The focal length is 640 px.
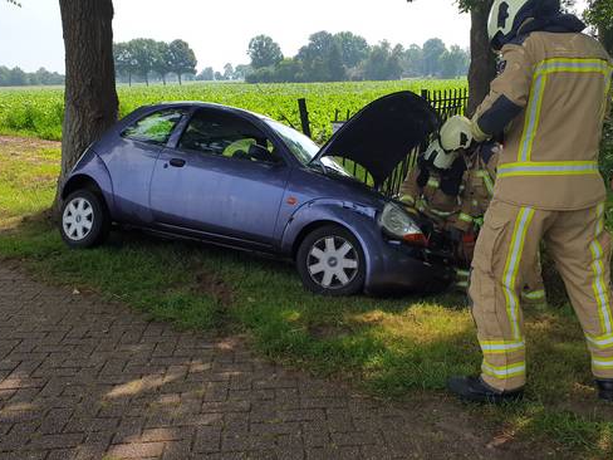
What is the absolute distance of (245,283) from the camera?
5846 mm

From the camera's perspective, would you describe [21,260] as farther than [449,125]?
Yes

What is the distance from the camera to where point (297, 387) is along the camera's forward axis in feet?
12.5

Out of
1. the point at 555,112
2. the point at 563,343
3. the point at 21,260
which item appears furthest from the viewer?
the point at 21,260

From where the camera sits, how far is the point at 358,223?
18.0 ft

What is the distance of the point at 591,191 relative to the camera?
3322mm

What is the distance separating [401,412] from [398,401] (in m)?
0.14

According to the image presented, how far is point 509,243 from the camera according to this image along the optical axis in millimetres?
3324

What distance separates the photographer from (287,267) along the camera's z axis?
21.1 feet

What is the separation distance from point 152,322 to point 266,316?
0.89m

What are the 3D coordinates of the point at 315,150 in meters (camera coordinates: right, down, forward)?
(0.10, -0.81, 6.52)

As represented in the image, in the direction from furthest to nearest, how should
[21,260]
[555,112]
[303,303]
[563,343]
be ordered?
1. [21,260]
2. [303,303]
3. [563,343]
4. [555,112]

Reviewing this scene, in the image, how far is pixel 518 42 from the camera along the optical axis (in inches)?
128

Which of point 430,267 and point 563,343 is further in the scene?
point 430,267

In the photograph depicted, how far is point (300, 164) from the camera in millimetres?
5942

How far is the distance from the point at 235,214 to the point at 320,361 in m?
2.16

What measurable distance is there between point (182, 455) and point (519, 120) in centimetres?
236

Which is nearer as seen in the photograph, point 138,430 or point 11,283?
point 138,430

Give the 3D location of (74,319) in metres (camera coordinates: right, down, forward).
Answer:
(-1.79, 0.70, 4.98)

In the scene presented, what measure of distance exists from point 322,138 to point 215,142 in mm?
7995

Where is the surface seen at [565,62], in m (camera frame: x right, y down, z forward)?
(1.29, -0.83, 3.18)

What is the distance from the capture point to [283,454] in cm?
306

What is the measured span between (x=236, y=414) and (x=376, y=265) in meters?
2.25
